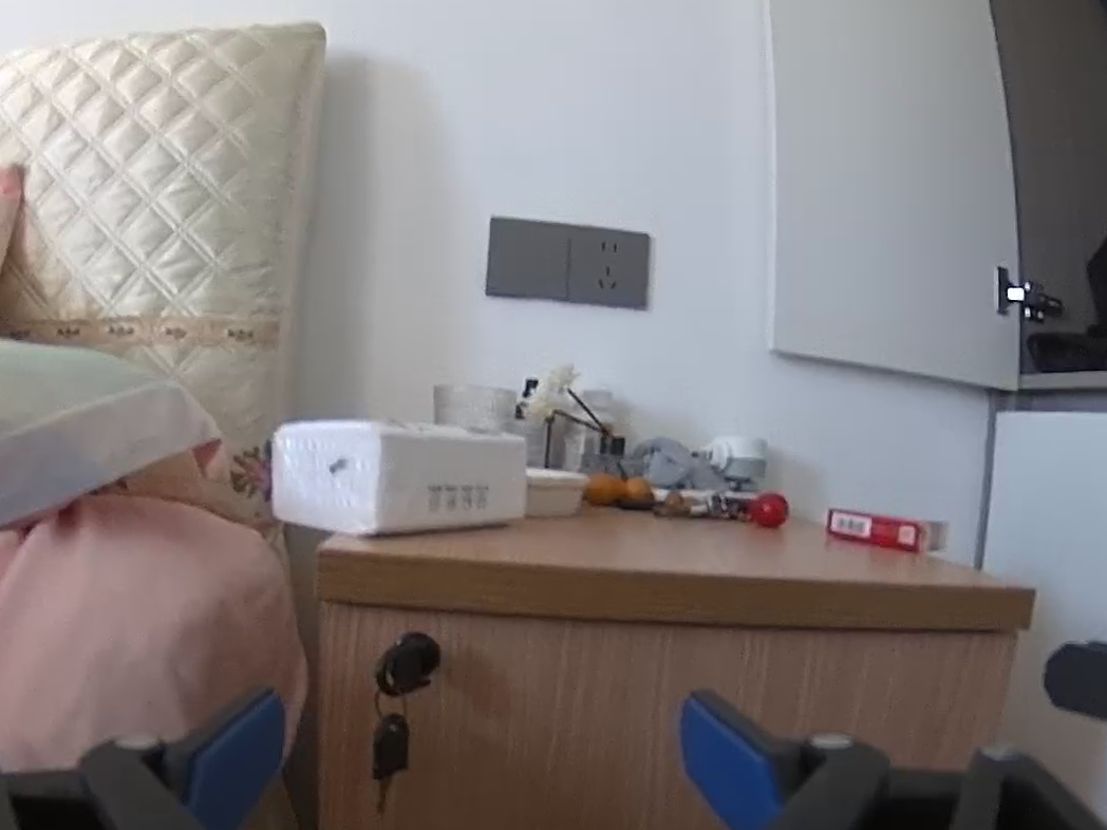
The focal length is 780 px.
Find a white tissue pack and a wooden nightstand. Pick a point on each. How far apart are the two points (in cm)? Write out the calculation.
White tissue pack: pixel (399, 477), depth: about 40.5 cm
Wooden nightstand: pixel (658, 588), depth: about 36.4 cm
Gap in the image plane: about 13.8 cm
Depth gap = 40.5 - 36.4 = 4.1 cm
Straight-line distance = sqrt(gap in the image plane^2 + depth gap^2) = sqrt(13.8^2 + 4.1^2) = 14.4 cm
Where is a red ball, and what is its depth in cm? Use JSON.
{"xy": [769, 509], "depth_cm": 60.1}
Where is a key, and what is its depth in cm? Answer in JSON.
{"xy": [394, 747], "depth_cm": 35.1}
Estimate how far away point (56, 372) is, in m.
0.410
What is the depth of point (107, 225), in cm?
62.5
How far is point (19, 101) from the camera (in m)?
0.615
